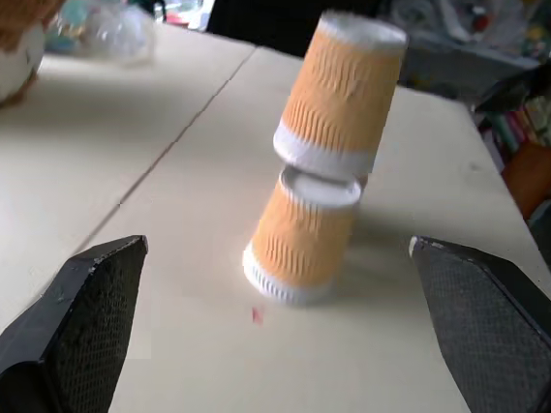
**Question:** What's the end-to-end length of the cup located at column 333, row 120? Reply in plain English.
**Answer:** Judging from the image, the cup located at column 333, row 120 is about 9.4 centimetres long.

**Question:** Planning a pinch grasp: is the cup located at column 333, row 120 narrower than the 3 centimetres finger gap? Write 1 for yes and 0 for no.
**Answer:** 0

